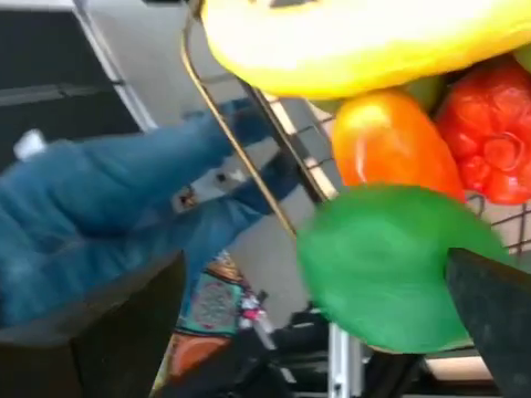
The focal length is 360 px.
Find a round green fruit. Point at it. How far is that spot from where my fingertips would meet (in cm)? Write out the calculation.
Where the fingertips would meet: at (315, 262), depth ~ 10.9 cm
Round green fruit: at (389, 265), depth ~ 11.9 cm
Forward = object depth - fingertip depth = 11.9 - 10.9 = 1.0 cm
Right of the fingertips ~ 2.6 cm
Down from the fingertips ~ 0.3 cm
Distance = sqrt(forward**2 + right**2 + down**2) = sqrt(1.0**2 + 2.6**2 + 0.3**2) = 2.8 cm
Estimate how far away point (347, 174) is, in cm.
17.5
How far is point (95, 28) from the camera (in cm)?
222.7
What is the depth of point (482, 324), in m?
0.09
